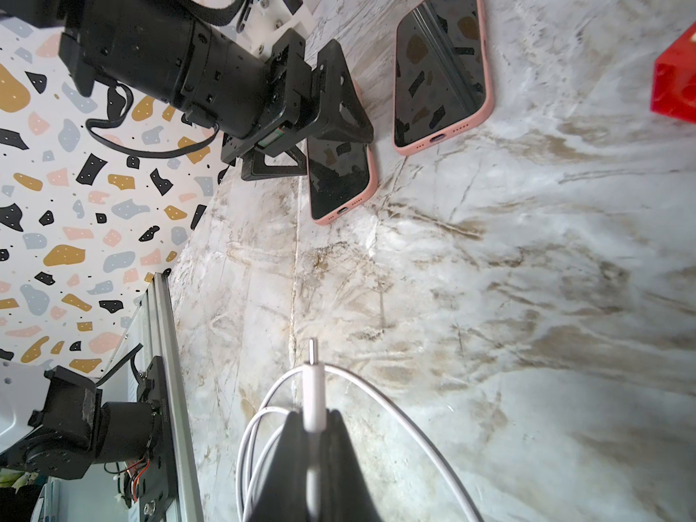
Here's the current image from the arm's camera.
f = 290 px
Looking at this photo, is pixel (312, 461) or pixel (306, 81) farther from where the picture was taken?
pixel (306, 81)
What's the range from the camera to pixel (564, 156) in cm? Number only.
17.7
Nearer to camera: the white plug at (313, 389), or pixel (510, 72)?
white plug at (313, 389)
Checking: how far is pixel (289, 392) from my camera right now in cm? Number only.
24.7
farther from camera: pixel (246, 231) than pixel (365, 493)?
Yes
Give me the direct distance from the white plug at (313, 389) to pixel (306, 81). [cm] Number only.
20.3
